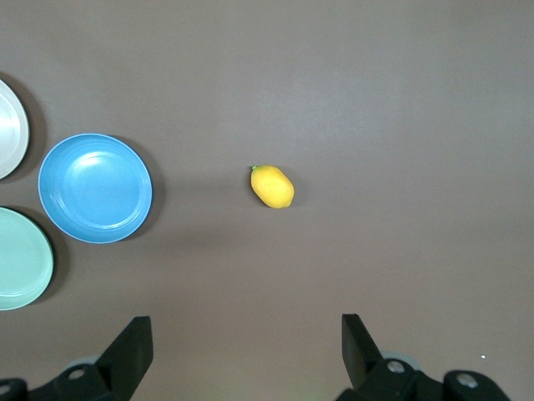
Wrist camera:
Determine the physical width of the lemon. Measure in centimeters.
5.7
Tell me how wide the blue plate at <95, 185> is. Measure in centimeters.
19.6
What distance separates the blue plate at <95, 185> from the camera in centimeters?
59.2
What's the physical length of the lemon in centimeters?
9.2
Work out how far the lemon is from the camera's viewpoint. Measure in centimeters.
56.0
